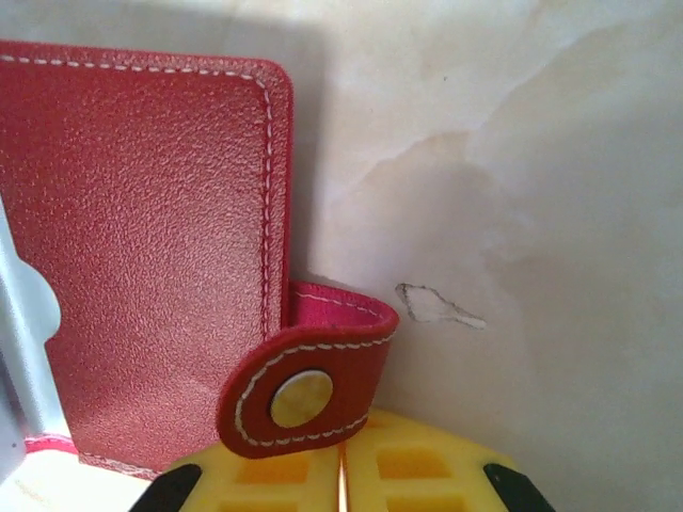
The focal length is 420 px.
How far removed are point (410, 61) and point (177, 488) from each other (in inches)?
2.90

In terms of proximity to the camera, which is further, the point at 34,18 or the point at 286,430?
the point at 34,18

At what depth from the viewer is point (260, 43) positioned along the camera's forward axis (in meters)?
0.078

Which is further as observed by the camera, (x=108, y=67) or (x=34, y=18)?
(x=34, y=18)

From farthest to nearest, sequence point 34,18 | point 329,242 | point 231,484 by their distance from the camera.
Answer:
point 34,18, point 329,242, point 231,484

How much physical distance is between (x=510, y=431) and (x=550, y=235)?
0.119ft

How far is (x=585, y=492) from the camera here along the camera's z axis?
0.072 meters

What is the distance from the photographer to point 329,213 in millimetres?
81

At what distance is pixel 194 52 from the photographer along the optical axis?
0.085 metres

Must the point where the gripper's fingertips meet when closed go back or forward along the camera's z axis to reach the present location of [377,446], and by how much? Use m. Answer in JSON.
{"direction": "back", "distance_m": 0.023}

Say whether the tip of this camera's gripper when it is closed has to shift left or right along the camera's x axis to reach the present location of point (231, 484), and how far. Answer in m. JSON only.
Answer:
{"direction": "left", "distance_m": 0.017}

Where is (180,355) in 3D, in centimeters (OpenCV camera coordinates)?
(-3.6, 2.1, 9.4)

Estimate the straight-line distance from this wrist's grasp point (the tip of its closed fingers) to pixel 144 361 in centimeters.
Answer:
4.8

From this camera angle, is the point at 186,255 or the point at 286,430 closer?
the point at 286,430

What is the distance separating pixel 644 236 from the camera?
60mm

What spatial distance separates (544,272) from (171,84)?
71 millimetres

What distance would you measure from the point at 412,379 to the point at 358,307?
0.69 inches

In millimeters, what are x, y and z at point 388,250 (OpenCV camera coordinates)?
(9, -2, 77)

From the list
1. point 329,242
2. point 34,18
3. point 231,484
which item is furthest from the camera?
point 34,18

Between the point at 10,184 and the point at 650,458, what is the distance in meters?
0.132

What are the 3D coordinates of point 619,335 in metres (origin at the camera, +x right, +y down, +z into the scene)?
(0.043, 0.012, 0.064)

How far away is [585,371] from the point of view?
6.7cm

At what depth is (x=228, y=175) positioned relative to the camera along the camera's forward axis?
0.251 ft

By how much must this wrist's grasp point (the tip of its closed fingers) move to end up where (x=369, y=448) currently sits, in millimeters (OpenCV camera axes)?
(4, -4, -24)

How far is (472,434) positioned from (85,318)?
0.089 m

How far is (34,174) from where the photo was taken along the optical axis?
0.088 meters

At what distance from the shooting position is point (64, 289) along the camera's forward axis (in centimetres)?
9.7
